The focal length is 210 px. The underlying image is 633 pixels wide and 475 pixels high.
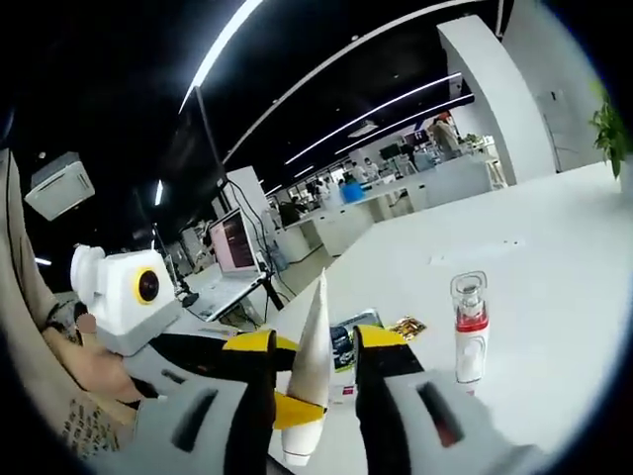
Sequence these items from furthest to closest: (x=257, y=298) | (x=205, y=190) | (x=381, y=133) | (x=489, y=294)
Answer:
(x=381, y=133) > (x=257, y=298) > (x=205, y=190) > (x=489, y=294)

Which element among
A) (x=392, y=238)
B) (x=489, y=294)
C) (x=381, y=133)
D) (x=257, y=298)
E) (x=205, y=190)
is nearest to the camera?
(x=489, y=294)

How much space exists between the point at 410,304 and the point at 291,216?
3490 millimetres

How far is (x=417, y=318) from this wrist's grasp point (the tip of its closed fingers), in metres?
0.32

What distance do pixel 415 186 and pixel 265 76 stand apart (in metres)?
2.30

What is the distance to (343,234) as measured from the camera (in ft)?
9.69

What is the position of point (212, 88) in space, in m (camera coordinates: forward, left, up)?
(1.829, 1.252, 1.807)

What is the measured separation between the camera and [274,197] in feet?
17.12

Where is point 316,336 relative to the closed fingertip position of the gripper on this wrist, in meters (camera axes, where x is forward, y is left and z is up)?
(-0.020, 0.011, -0.001)

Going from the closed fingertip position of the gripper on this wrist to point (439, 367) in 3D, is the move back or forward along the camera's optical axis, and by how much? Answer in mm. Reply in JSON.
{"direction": "forward", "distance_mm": 94}

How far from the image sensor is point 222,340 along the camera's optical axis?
0.442ft

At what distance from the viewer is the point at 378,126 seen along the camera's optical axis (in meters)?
4.70

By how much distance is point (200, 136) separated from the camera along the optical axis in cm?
47.5

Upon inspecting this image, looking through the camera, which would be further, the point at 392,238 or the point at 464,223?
the point at 392,238

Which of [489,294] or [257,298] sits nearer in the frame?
[489,294]

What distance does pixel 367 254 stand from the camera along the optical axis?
2.652 feet

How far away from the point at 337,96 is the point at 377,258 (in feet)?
11.57

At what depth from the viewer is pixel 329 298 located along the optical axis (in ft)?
1.99

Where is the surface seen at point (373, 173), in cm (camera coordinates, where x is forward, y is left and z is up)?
(498.6, -148.4, 160.4)

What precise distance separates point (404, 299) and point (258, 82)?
113.15 inches

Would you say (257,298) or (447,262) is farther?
(257,298)

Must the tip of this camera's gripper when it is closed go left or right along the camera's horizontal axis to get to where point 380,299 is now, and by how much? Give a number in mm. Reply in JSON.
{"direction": "right", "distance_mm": 151}

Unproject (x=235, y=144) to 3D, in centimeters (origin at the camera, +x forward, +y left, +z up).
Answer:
(352.4, 151.8, 176.4)

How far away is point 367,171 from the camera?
16.475 feet

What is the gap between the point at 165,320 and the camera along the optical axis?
12.2 centimetres

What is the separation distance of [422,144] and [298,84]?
313.5cm

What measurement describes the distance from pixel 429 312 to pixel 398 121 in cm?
557.8
